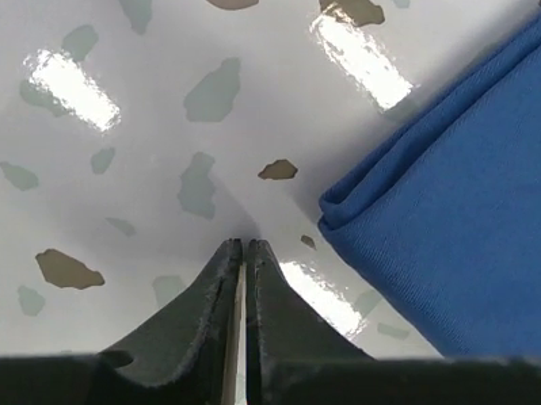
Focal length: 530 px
**How much extra distance from the camera does the point at [6, 350] have compared with the point at [134, 401], in cm? Round it. Don't use digits.**
twelve centimetres

**If I drew a straight line from the point at [404, 134] to the point at [6, 350], how long would it be, in cm? Round it. Don't use digits.**
thirteen centimetres

**Depth to the point at [49, 84], please. Answer in cm. Round it. Don't use digits.**
thirteen centimetres

**How far away from the viewer does the point at [205, 171] sit, in cm? Round it. Don't use digits.**
fourteen centimetres

**So how far is the point at [205, 171] from the point at [49, 84], in cm? Round it. Don't use digits.**
five centimetres

**Range to the point at [487, 38], in cm? Round it. Don't use digits.**
thirteen centimetres

**depth from camera for the point at [404, 134]
Answer in cm. Round it. Don't use digits.**
thirteen centimetres

**What's the depth to the point at [254, 33], in cm? Round it. Don't use digits.**
thirteen centimetres

